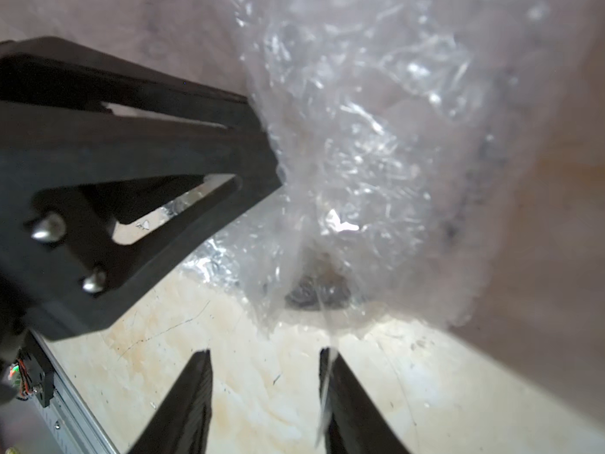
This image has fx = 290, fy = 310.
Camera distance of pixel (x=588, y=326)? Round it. Approximately 10 cm
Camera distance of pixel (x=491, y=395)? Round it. Approximately 12 cm
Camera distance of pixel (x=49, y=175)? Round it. Approximately 6 cm
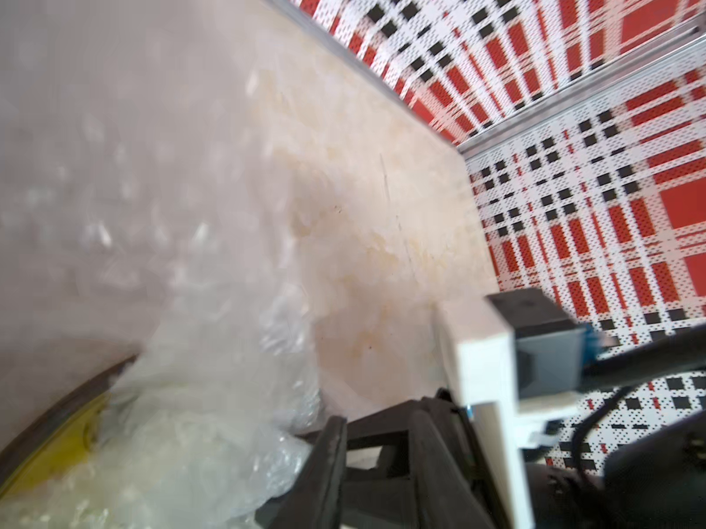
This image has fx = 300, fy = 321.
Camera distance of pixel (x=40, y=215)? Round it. Approximately 13 cm
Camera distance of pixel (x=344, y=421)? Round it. Approximately 11 cm
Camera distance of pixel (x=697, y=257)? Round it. Approximately 47 cm
